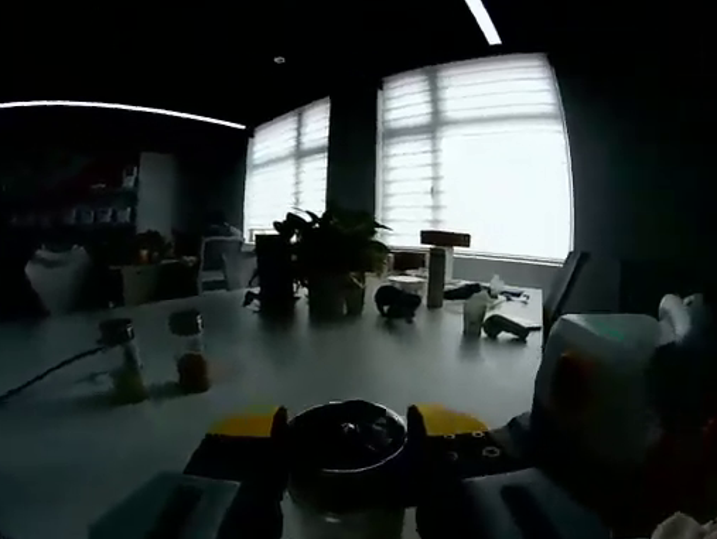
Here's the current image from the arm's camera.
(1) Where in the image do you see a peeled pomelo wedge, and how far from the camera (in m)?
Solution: I can't see the peeled pomelo wedge here.
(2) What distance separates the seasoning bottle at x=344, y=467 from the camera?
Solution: About 0.08 meters.
